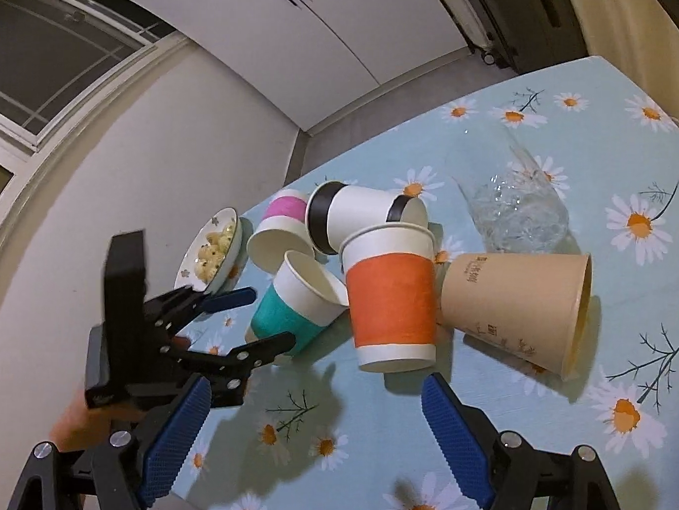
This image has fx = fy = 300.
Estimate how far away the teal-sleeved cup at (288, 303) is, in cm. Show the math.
Actual size ~ 6.2 cm
Opposite edges: (266, 292), (329, 324)
Size in the image = sqrt((329 - 266)**2 + (324 - 292)**2) = 71 px
Distance = focal length * actual size / size in the image = 300 * 6.2 / 71 = 26.2 cm
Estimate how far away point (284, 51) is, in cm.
105.6
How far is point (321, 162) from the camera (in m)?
1.319
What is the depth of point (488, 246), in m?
0.163
